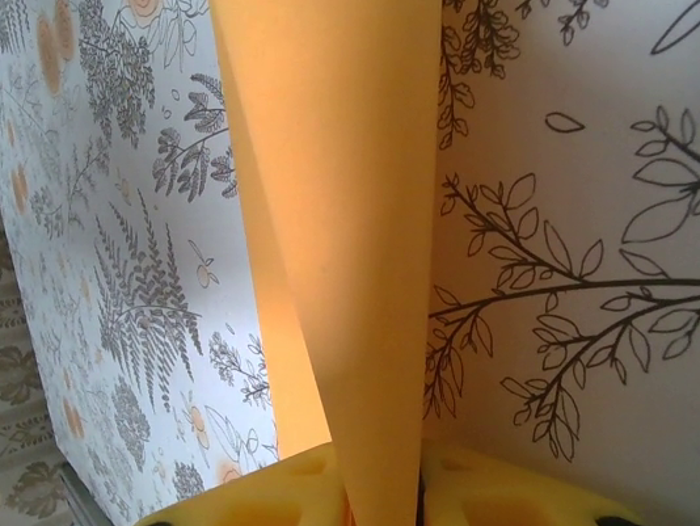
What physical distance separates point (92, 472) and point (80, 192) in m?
0.28

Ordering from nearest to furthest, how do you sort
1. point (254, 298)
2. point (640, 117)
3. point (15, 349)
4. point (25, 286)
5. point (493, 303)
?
point (640, 117), point (493, 303), point (254, 298), point (25, 286), point (15, 349)

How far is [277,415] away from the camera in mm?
147

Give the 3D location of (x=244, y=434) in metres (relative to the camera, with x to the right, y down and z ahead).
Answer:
(-0.035, 0.058, 0.173)

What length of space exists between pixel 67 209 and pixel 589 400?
31.7 centimetres

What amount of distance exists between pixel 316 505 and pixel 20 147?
0.42 meters

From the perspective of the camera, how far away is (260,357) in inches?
5.98

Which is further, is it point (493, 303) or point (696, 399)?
point (493, 303)

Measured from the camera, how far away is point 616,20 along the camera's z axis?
0.199 ft

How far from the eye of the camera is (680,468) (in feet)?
0.21

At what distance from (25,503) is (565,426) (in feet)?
2.34

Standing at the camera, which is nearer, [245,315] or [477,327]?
[477,327]

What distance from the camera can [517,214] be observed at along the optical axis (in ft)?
0.25

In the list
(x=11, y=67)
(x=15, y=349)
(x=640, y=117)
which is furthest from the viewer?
(x=15, y=349)

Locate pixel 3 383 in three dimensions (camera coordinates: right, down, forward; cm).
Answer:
(-39.1, 13.6, 59.2)

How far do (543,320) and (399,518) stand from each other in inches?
1.39

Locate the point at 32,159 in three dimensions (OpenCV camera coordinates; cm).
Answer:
(-22.2, -7.2, 36.7)

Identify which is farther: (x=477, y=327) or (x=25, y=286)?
(x=25, y=286)

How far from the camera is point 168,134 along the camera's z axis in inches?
6.80

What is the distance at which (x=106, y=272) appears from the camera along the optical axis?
0.27 meters

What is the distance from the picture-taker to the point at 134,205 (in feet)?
0.71

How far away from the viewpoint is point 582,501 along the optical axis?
6.5cm

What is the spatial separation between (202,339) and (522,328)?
0.13 m
